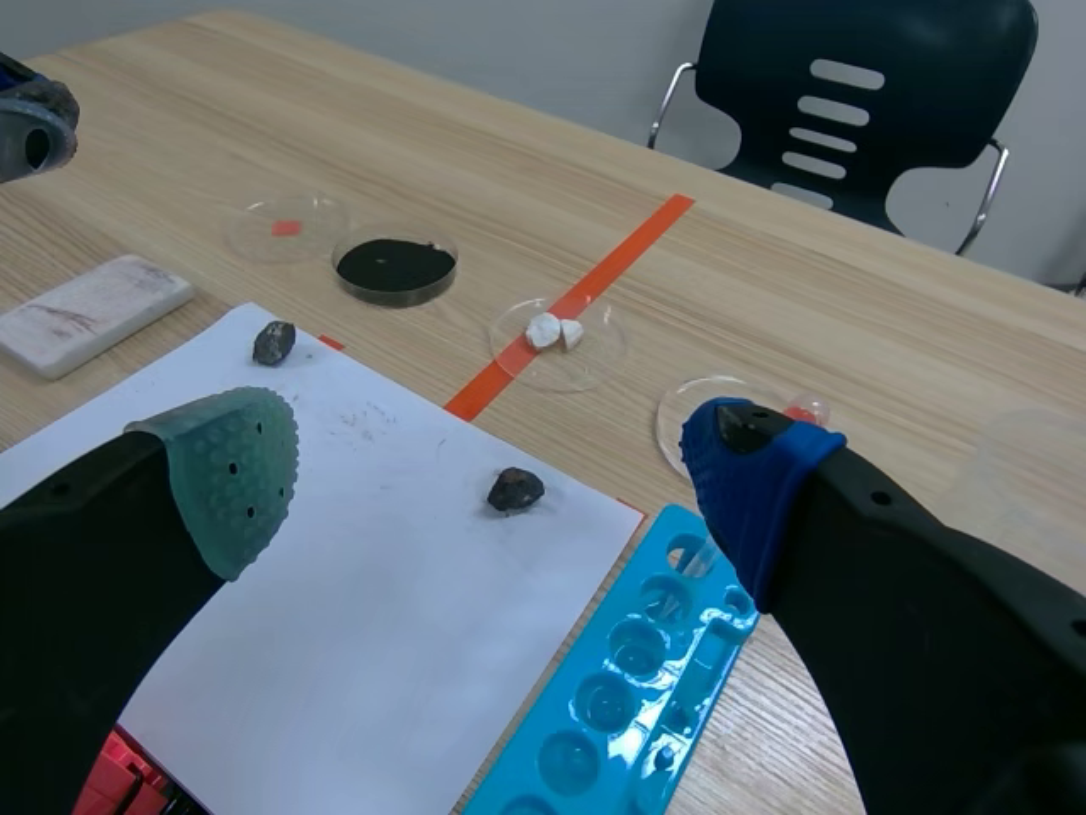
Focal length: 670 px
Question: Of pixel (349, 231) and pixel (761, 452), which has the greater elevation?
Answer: pixel (761, 452)

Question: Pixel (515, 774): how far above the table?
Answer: roughly 2.3 inches

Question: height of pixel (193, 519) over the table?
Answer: roughly 8.2 inches

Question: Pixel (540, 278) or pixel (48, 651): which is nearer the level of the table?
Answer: pixel (540, 278)

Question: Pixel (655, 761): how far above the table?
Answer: roughly 1.7 inches

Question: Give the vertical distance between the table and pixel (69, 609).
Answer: roughly 8.6 inches

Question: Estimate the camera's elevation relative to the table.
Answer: roughly 11.7 inches

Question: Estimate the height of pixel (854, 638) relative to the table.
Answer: roughly 8.5 inches

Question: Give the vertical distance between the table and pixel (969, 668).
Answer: roughly 9.1 inches

